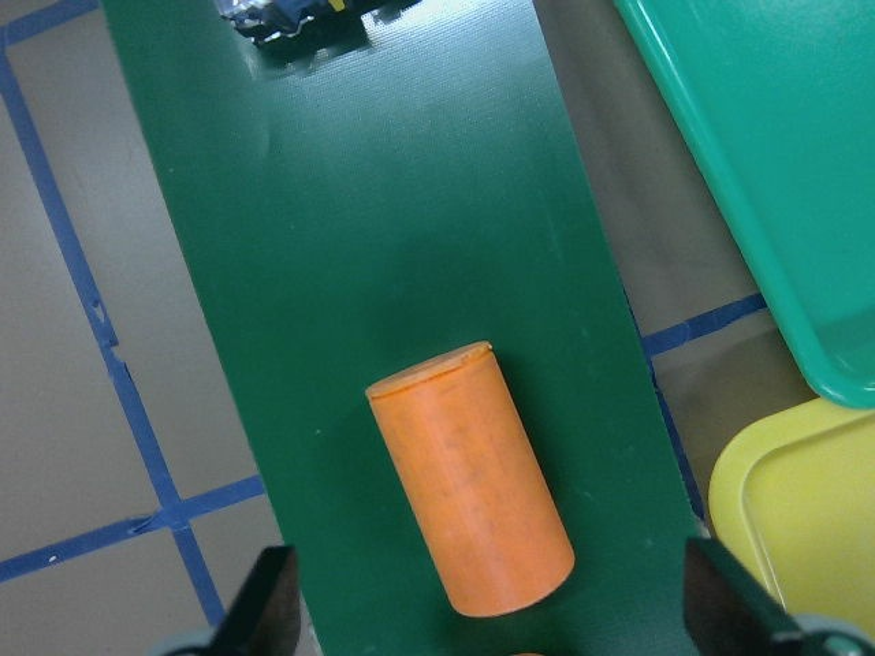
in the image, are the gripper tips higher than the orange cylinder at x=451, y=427 No.
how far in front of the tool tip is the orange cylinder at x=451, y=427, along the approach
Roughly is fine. Close to 4 cm.
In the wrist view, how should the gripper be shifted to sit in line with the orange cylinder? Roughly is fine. You'd go 1 cm to the left and 2 cm up.
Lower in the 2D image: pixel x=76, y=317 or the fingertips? In the 2D image, the fingertips appear lower than pixel x=76, y=317.
